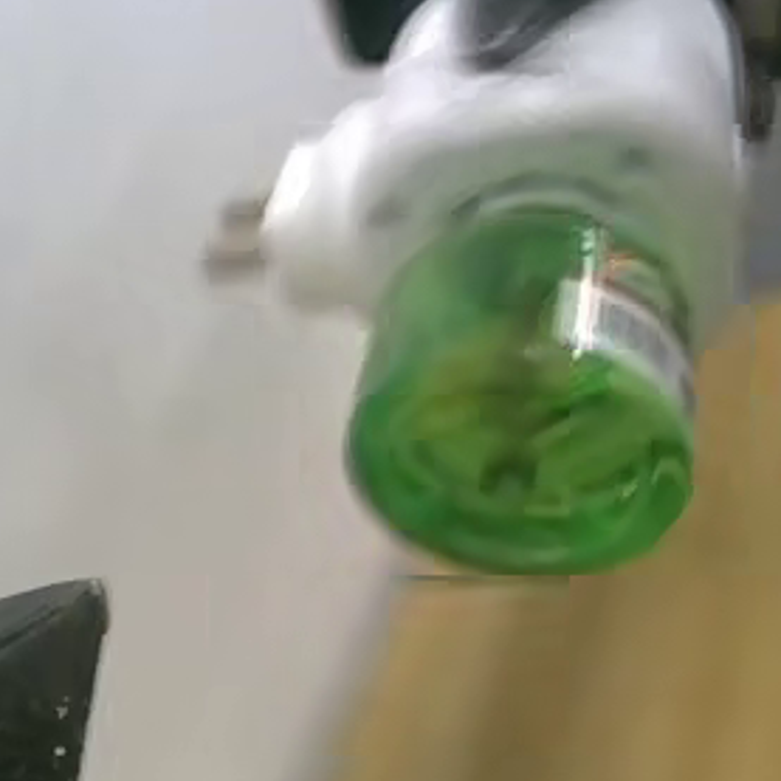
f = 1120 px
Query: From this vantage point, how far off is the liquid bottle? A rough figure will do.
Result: 132 mm.
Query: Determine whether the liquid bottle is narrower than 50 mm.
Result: Yes.
